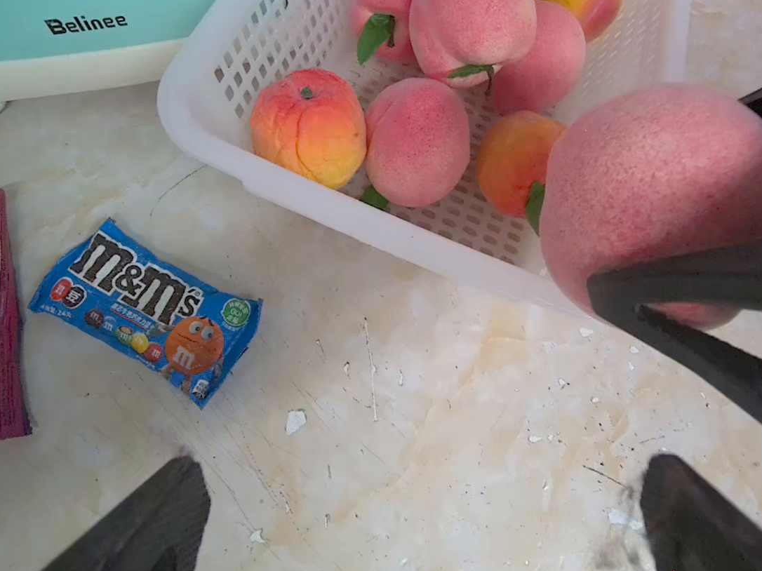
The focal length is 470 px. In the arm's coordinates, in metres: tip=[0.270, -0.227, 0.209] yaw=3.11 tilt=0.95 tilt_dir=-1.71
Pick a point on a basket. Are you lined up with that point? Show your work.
Basket: pixel (207, 105)
Going straight down, the gripper lands at: (365, 481)
Error right in the image: about -0.095 m
Error up in the image: about 0.164 m
Image right, in the arm's axes = (cos(yaw), sin(yaw)) = (cos(3.11), sin(3.11)) = (-1.000, 0.032)
Image up, in the arm's axes = (-sin(yaw), cos(yaw)) = (-0.032, -1.000)
Move = error right * image right + error up * image up = -0.095 * (-1.000, 0.032) + 0.164 * (-0.032, -1.000) = (0.090, -0.167) m
Goal = tip + move = (0.270, -0.227) + (0.090, -0.167) = (0.360, -0.394) m
Length of the move = sqrt(0.090^2 + (-0.167)^2) = 0.190 m
Lined up (within 0.02 m)? 0.190 >= 0.02, so no
